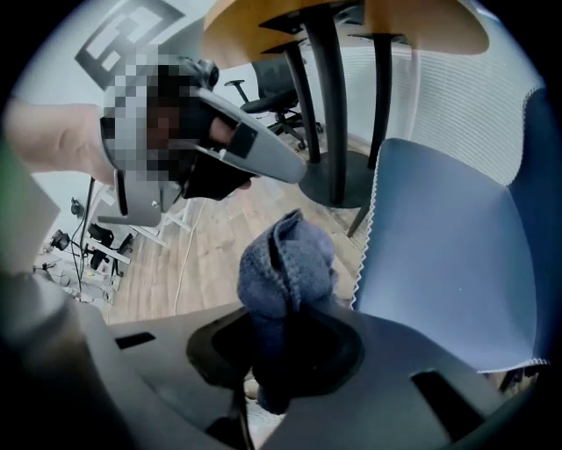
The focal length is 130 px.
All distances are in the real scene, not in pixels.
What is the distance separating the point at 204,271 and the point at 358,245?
0.827m

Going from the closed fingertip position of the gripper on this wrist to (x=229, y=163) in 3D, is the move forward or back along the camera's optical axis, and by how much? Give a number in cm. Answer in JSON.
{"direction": "back", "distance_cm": 3.3}

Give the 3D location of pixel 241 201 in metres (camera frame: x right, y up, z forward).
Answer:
(-0.277, 0.190, 0.893)

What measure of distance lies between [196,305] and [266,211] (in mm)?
680

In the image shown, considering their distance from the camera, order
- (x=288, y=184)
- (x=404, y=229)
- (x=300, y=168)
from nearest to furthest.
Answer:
(x=300, y=168)
(x=404, y=229)
(x=288, y=184)

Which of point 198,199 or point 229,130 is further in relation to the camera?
point 198,199

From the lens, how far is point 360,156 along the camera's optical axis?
0.784 meters

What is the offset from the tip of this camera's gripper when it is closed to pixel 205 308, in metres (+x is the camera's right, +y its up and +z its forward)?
(-0.391, -0.364, 0.476)

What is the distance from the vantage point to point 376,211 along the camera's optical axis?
0.146 metres

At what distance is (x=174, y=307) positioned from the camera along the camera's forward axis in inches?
25.06

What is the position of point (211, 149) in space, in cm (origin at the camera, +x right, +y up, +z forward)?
(-4.4, 4.9, 7.0)

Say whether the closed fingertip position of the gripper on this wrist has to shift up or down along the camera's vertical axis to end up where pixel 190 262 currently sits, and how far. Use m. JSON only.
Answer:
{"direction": "down", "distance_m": 0.168}

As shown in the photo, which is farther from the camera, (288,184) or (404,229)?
(288,184)

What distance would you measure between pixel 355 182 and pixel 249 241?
27.03 inches

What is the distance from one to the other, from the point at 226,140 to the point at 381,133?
841mm

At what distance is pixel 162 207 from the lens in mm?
82

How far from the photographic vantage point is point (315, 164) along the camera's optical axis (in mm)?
854

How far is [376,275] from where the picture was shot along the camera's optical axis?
0.380 feet

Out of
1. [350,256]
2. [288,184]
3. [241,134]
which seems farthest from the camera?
[288,184]

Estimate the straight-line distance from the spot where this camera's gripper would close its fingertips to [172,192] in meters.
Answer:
0.111

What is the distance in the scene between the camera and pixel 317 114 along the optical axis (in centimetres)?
115.8

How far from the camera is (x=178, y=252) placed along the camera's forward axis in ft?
2.781

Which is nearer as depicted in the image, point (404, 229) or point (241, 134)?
point (241, 134)

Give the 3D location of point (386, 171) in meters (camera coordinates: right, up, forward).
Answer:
(0.168, 0.091, 0.169)

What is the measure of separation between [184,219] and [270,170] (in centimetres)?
110.2

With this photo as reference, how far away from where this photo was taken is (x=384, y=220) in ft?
0.451

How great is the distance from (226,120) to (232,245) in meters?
0.727
